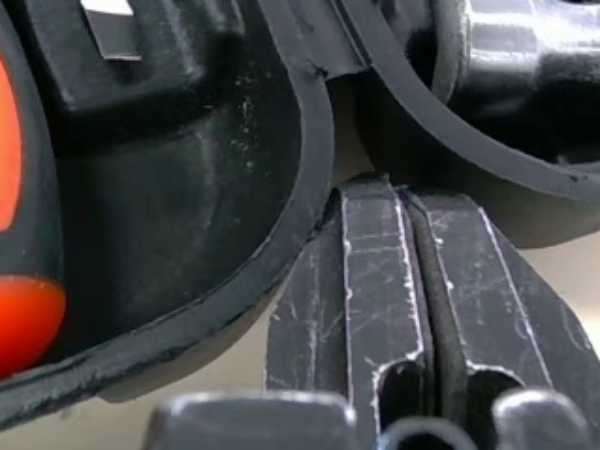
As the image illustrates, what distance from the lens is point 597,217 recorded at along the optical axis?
0.342 feet

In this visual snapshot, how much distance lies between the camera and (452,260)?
77 mm

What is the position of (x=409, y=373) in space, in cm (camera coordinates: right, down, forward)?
(1.0, 1.3, 6.5)

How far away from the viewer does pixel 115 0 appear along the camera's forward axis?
115mm

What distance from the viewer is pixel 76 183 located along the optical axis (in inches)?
4.50

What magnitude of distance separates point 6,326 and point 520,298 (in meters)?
0.056

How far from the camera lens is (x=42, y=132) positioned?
99 mm

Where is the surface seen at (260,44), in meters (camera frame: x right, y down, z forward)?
(-0.005, -0.026, 0.105)

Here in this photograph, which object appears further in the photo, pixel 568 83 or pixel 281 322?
pixel 568 83

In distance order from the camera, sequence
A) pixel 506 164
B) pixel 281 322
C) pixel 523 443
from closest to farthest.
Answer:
pixel 523 443 → pixel 281 322 → pixel 506 164

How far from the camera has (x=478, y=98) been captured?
0.111m

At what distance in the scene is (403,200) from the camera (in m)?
0.098

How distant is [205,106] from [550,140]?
57 millimetres

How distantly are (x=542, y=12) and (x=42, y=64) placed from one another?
0.078 m

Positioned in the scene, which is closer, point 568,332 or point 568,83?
point 568,332

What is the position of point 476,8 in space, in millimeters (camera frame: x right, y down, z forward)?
(28, -34, 113)

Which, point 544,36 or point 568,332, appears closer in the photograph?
point 568,332

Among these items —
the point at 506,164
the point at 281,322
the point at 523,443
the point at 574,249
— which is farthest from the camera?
the point at 574,249

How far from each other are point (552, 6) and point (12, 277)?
8.9 cm

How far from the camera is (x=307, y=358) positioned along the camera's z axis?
2.72 inches

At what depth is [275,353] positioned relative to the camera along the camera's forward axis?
0.072 m
